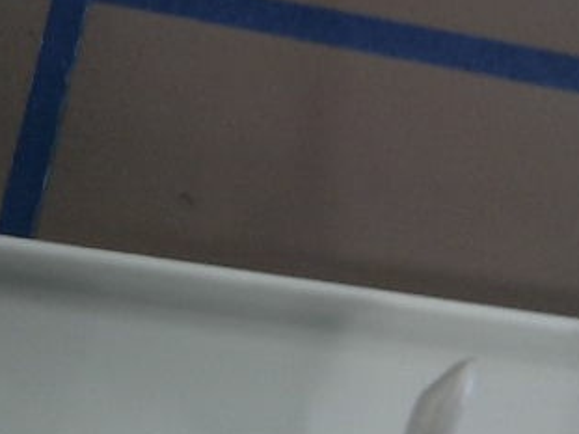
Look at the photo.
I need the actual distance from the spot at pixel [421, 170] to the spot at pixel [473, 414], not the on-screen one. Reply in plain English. My estimate is 0.062 metres.
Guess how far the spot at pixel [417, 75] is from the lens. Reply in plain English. I'd estimate 0.225 metres.
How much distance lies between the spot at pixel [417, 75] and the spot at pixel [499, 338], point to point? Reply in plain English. I get 0.071 metres.
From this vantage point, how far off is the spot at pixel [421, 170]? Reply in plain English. About 0.222 metres from the camera.
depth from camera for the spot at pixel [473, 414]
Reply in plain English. I'd say 0.214 metres.
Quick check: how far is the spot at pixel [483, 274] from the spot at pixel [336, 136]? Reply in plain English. approx 0.052 metres
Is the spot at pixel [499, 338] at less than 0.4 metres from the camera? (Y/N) Y.
